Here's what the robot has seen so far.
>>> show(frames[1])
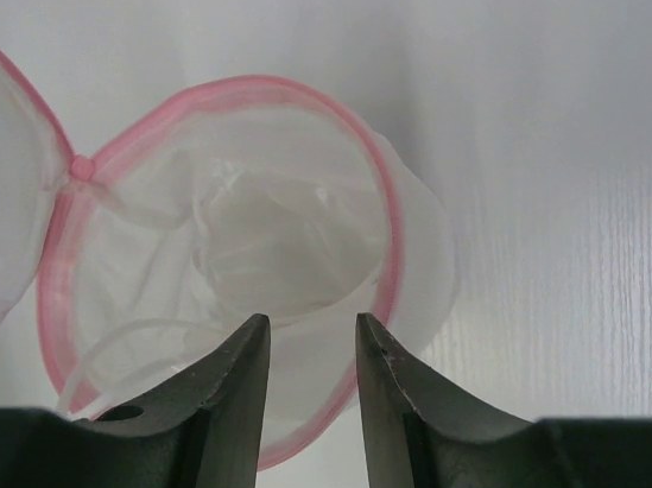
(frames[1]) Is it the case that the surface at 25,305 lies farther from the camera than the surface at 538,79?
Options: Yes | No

Yes

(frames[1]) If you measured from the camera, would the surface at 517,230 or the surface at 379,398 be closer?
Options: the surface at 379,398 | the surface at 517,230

the surface at 379,398

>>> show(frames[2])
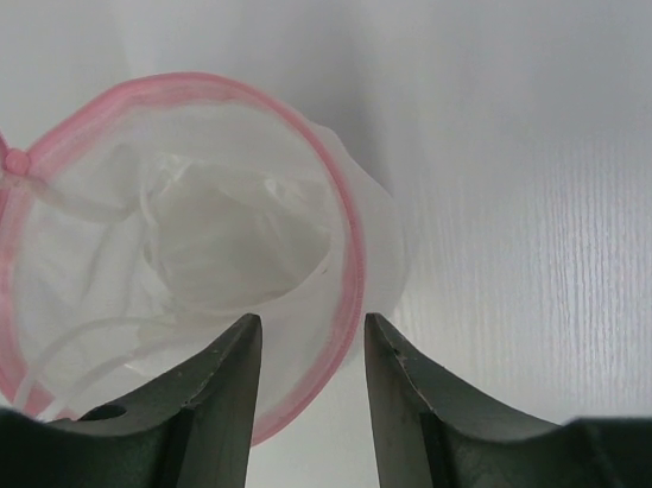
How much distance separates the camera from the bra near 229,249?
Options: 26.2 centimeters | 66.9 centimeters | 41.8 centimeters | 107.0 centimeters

26.2 centimeters

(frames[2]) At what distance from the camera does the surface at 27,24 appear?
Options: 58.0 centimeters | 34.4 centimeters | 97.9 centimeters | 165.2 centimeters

34.4 centimeters

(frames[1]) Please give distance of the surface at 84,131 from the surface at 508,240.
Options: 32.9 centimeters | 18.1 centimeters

32.9 centimeters

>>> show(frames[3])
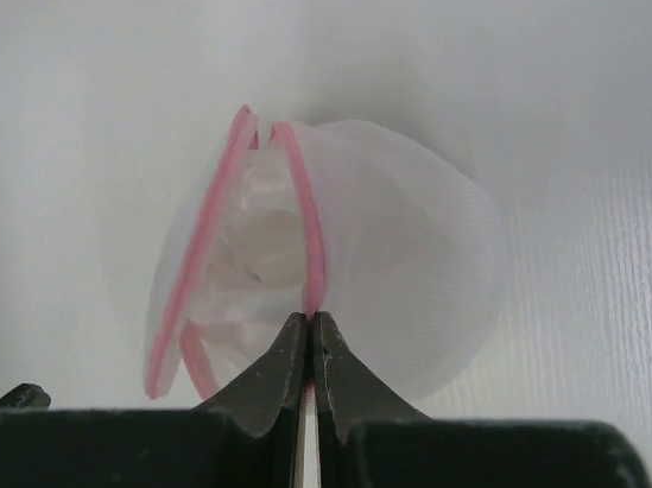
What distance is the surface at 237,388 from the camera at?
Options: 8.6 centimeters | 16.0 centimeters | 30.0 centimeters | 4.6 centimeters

8.6 centimeters

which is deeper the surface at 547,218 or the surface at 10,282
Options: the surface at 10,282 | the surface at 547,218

the surface at 10,282

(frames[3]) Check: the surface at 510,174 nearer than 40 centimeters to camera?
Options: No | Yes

Yes

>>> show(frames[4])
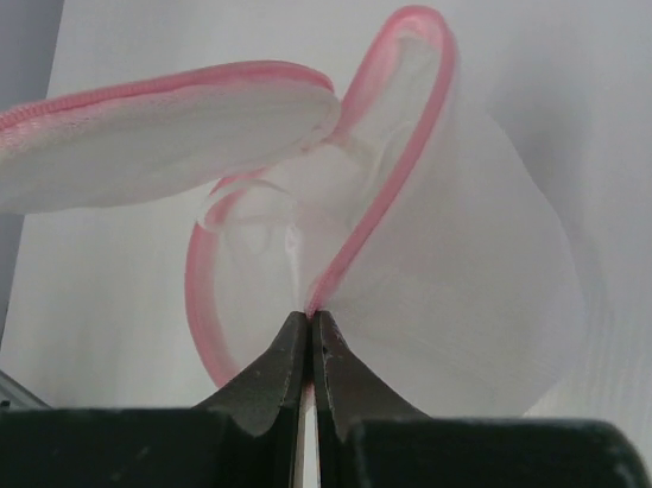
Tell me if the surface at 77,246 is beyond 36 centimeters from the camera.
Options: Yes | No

Yes

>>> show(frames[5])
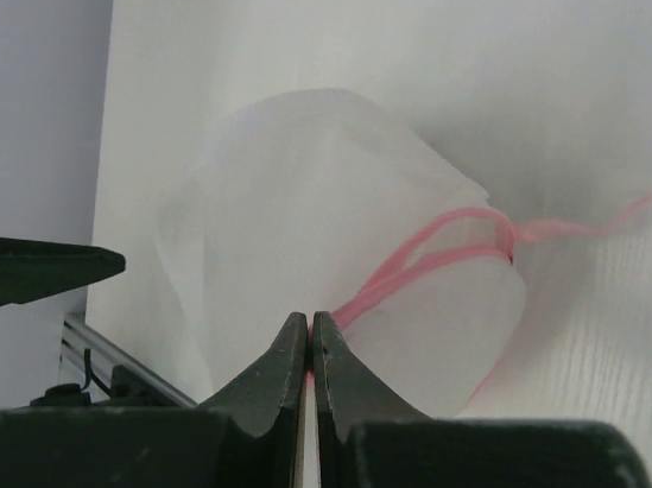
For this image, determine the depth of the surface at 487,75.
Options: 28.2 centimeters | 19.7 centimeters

28.2 centimeters

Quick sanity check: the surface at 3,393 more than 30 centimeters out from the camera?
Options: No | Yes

Yes

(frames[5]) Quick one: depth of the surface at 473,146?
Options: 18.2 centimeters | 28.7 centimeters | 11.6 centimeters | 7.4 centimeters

28.7 centimeters

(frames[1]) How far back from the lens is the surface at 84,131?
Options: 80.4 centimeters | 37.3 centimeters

37.3 centimeters

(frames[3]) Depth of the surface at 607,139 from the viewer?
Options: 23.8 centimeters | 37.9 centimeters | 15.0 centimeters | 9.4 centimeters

23.8 centimeters

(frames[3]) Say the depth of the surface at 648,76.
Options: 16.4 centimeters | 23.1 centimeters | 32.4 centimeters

23.1 centimeters

